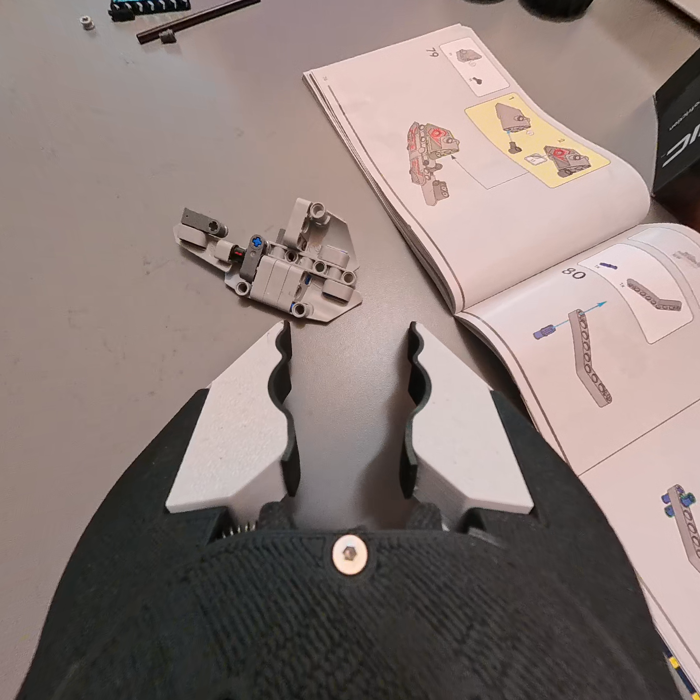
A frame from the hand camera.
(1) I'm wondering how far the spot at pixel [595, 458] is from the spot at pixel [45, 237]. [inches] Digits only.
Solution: 12.2
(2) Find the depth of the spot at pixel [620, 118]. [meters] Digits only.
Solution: 0.195
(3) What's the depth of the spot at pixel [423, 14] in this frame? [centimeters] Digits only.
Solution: 22.1
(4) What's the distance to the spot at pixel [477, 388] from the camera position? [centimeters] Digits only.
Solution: 9.1
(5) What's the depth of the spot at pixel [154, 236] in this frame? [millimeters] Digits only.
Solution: 168
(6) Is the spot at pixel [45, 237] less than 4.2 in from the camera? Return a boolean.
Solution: False
